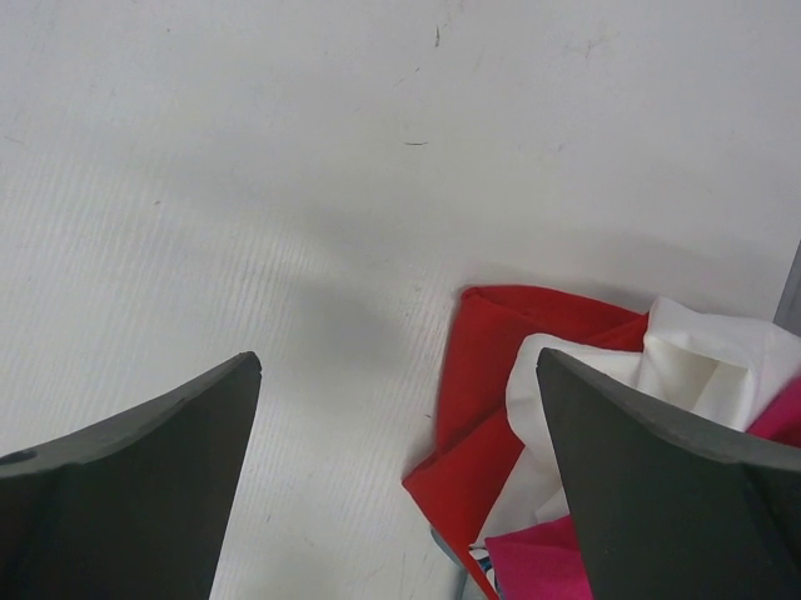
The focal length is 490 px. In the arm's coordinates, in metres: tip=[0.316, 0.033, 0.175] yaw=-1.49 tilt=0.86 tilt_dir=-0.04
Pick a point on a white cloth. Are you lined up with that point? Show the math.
White cloth: at (719, 368)
Going straight down, the gripper lands at: (367, 326)
Error right in the picture ≈ 0.154 m
Error up in the picture ≈ -0.014 m
Picture right, in the arm's axes = (cos(yaw), sin(yaw)) = (cos(-1.49), sin(-1.49)) = (0.081, -0.997)
Picture up, in the arm's axes = (-sin(yaw), cos(yaw)) = (0.997, 0.081)
Move = error right * picture right + error up * picture up = 0.154 * (0.081, -0.997) + (-0.014) * (0.997, 0.081) = (-0.001, -0.155) m
Goal = tip + move = (0.316, 0.033) + (-0.001, -0.155) = (0.315, -0.122) m
Length of the move = sqrt((-0.001)^2 + (-0.155)^2) = 0.155 m
Lined up (within 0.02 m)? 0.155 >= 0.02, so no
